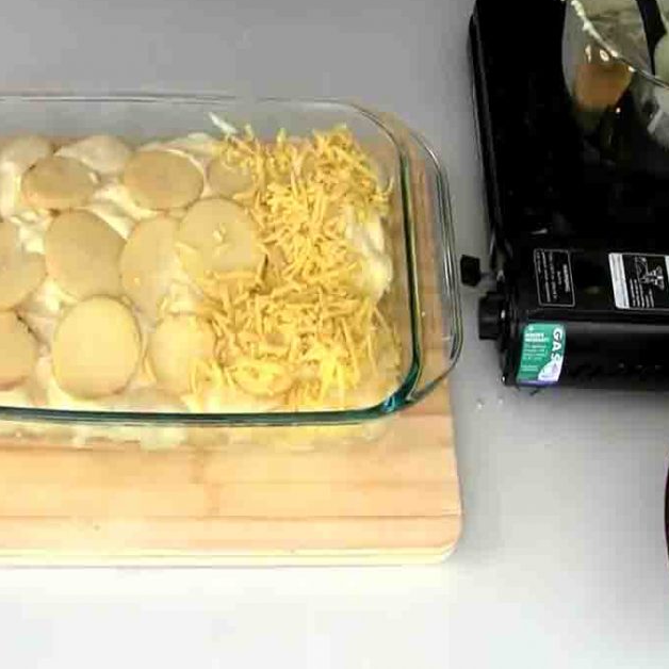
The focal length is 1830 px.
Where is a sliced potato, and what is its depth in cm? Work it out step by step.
Location: (95, 348)
Edge pixels: (79, 397), (113, 298)
Size in the image = sqrt((113 - 79)**2 + (397 - 298)**2) = 105 px
Physical size ~ 6.6 cm
Depth = focal length * physical size / size in the image = 1830 * 6.6 / 105 = 115.0 cm
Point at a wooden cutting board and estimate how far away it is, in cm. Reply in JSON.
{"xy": [163, 498], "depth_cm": 115.3}
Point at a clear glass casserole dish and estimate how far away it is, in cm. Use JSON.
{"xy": [148, 128], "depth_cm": 129.0}
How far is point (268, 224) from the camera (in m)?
1.20
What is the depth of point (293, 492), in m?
1.16
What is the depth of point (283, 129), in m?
1.26
